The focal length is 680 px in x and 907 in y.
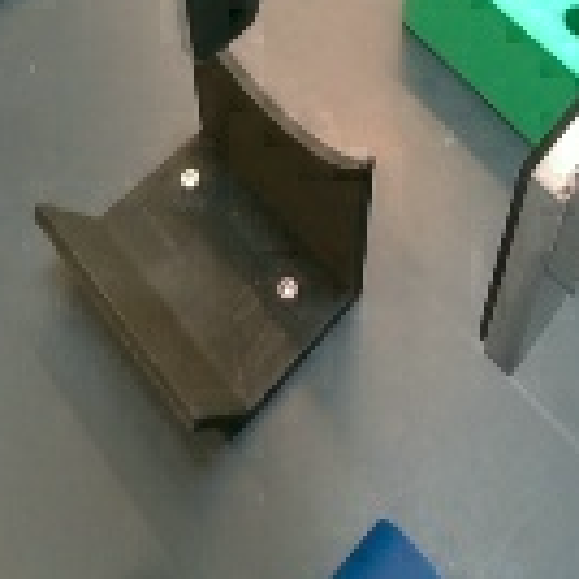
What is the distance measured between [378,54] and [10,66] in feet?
0.744

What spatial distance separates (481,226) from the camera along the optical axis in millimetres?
360

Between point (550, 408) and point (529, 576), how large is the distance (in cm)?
6.3

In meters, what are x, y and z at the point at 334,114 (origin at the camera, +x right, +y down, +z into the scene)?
(0.027, -0.078, 0.398)

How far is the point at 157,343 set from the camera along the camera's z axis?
299 millimetres

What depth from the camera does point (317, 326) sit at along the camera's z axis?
0.326 metres

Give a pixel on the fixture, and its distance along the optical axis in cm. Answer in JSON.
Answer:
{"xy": [213, 274], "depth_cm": 34.0}

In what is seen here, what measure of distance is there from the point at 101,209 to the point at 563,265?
0.300m

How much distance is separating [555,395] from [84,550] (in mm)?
220

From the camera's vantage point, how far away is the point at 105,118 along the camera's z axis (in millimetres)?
399

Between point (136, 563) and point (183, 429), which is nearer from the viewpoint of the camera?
point (136, 563)

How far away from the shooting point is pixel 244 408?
306mm

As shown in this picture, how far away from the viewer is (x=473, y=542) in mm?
286

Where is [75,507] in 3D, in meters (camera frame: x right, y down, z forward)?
(-0.093, 0.071, 0.297)

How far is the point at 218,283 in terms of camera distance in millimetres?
338

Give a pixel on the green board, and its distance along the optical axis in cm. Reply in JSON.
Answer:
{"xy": [537, 15], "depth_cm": 36.0}

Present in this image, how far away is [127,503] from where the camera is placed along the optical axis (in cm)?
29.7

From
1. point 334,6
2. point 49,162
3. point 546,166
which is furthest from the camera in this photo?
point 334,6

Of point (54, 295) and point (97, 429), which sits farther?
point (54, 295)
